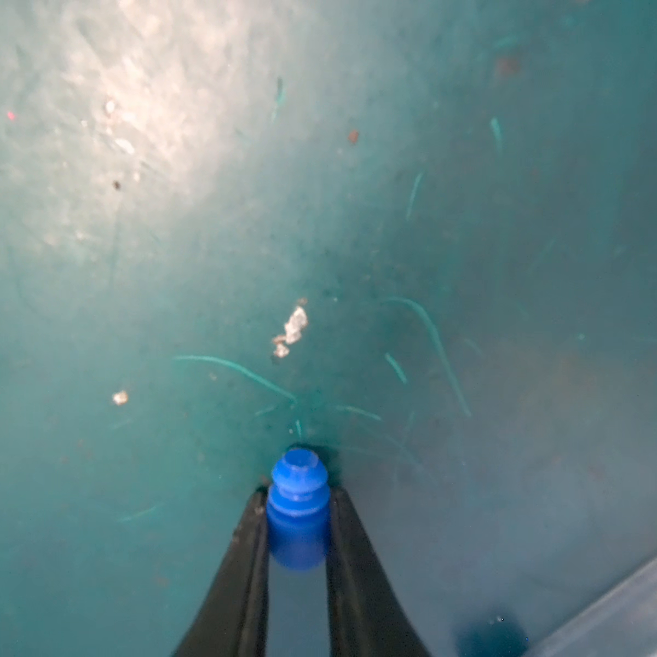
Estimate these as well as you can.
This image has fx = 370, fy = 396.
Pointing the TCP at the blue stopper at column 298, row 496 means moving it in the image up.
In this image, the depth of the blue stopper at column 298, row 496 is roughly 3.3 inches.
